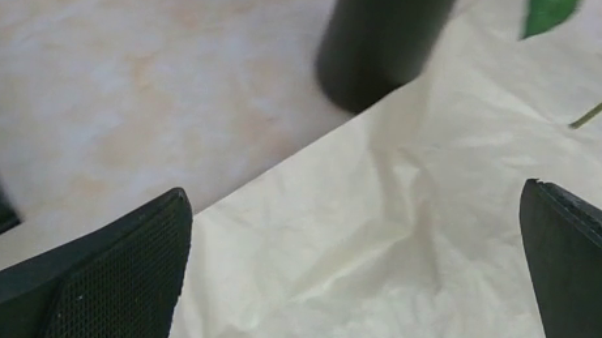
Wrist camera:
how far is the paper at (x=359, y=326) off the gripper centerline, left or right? The sideways correction needed to align the end effector with the paper at (x=359, y=326) is 0.1 inches left.
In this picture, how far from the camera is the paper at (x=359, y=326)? Measured from the camera, the paper at (x=359, y=326) is 17.3 inches away.
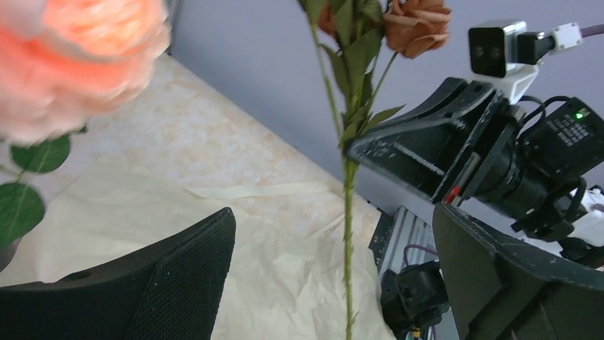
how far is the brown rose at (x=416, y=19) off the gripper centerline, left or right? The sideways correction needed to align the end effector with the brown rose at (x=416, y=19) is 1.8 inches right.
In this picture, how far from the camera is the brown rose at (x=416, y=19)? Measured from the camera, the brown rose at (x=416, y=19) is 7.8 inches away.
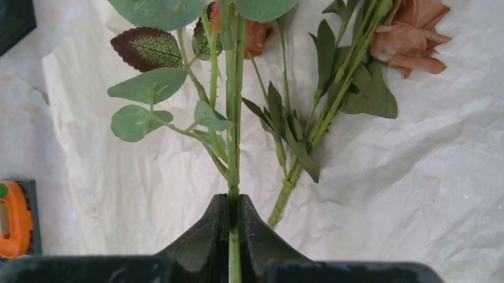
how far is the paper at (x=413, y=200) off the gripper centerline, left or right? The sideways correction needed to align the end effector with the paper at (x=413, y=200) is 4.6 inches right.
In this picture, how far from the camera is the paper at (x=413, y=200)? Measured from the camera, the paper at (x=413, y=200) is 7.3 inches away.
